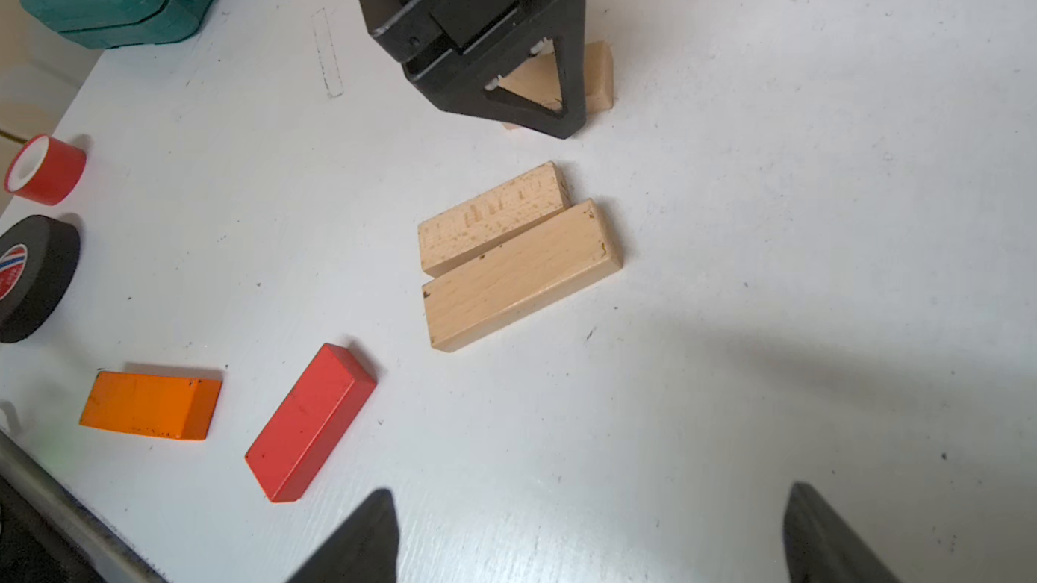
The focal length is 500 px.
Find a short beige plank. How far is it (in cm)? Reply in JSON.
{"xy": [508, 210], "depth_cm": 23.7}
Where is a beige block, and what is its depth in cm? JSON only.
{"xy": [563, 253], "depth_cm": 21.8}
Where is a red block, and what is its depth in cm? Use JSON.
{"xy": [319, 408], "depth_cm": 23.3}
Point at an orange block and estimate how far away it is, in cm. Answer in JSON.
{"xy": [145, 405], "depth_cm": 27.8}
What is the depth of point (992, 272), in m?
0.17
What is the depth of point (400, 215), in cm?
27.9
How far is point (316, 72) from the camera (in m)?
0.36
